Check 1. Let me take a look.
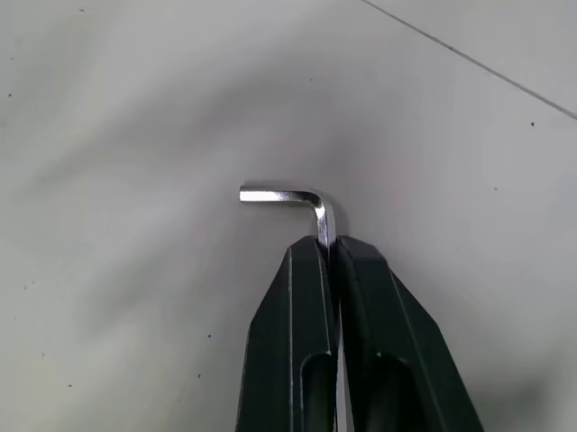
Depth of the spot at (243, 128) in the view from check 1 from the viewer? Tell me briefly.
It's about 12 centimetres away.
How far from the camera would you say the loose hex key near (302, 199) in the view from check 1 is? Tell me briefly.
Maybe 11 centimetres.
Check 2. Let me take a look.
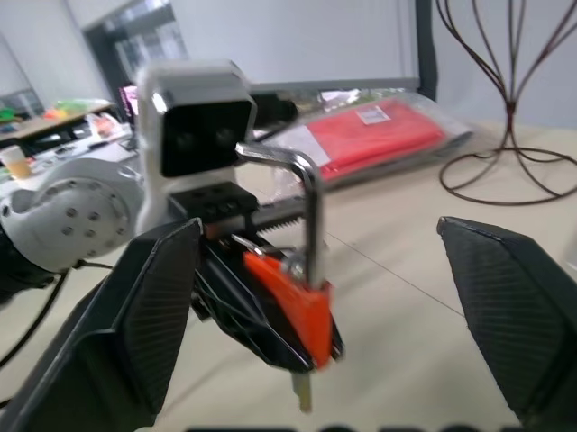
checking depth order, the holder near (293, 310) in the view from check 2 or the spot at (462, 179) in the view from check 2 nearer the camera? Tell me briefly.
The holder near (293, 310) in the view from check 2 is the nearer one.
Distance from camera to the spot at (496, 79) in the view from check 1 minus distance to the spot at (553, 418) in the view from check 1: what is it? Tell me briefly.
Roughly 4 centimetres farther from the camera.
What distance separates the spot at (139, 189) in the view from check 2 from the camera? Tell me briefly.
It's about 23 centimetres away.
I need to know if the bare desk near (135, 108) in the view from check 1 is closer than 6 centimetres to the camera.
No.
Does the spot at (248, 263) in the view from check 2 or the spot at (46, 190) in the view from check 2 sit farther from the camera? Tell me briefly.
The spot at (46, 190) in the view from check 2 is more distant.
